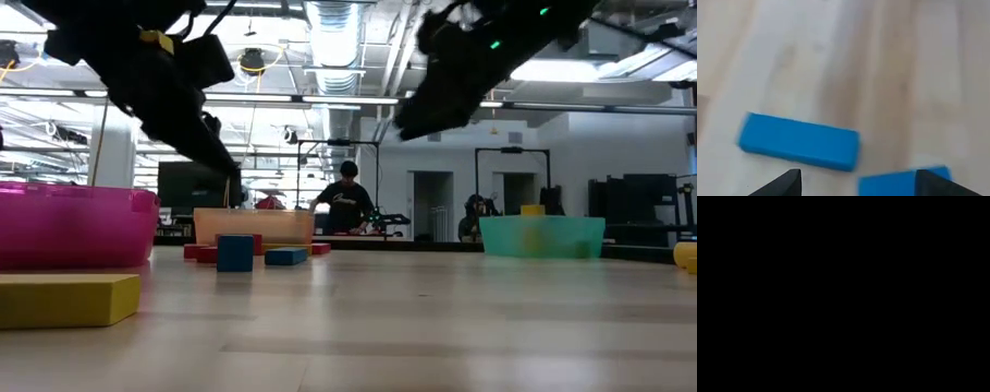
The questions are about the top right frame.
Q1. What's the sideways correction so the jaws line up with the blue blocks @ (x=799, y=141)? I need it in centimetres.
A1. The arm's lateral step to align the jaws with the blue blocks @ (x=799, y=141) is 3.8 centimetres left.

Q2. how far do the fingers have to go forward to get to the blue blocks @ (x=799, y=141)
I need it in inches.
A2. The fingertips would come level with the blue blocks @ (x=799, y=141) after a forward move of 3.6 inches.

